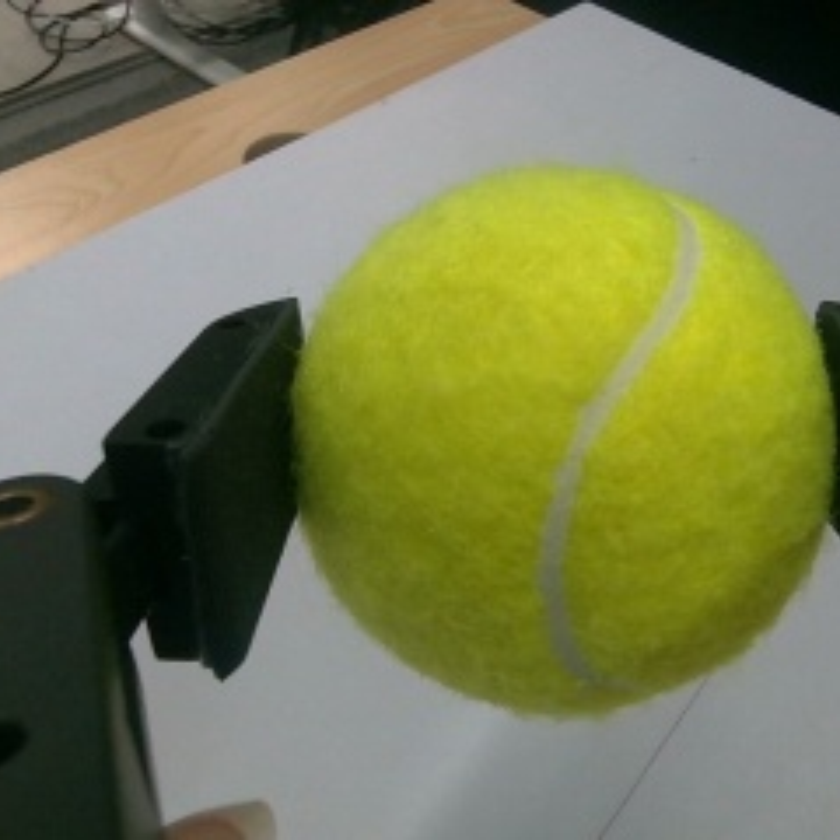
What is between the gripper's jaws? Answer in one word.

Ball

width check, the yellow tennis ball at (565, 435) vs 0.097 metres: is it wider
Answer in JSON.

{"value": false}

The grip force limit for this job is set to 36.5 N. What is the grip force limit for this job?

36.5 N

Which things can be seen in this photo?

A tennis ball, black gripper jaws, a white board, a wooden surface, some cables and a fingertip are in view.

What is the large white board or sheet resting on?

A wooden surface

